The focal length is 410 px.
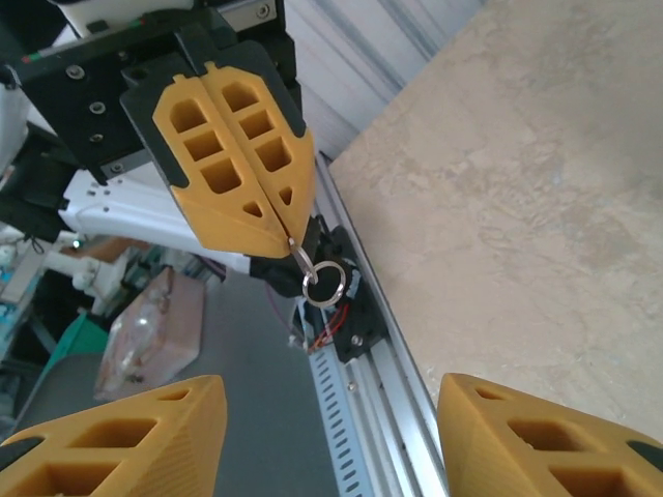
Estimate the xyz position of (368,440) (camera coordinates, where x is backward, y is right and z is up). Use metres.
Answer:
(-0.406, 0.039, -0.195)

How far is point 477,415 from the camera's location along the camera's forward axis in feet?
0.236

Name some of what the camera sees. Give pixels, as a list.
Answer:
- key [299,253]

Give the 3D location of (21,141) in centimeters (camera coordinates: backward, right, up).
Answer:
(-34.7, -26.4, 9.0)

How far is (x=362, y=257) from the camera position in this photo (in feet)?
1.751

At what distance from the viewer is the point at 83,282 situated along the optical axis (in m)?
1.291

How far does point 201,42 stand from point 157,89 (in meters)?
0.023

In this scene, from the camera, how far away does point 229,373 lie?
647 mm

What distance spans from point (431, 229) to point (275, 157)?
1.168 ft

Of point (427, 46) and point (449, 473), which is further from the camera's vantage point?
point (427, 46)

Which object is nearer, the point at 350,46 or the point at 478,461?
the point at 478,461

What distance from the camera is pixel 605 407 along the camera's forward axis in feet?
0.920

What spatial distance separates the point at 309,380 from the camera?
0.506m

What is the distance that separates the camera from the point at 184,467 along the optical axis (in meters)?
0.072

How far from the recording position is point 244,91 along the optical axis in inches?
5.54

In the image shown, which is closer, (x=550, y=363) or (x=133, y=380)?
(x=550, y=363)

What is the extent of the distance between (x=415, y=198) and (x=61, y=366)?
875 millimetres

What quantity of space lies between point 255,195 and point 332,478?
0.385m
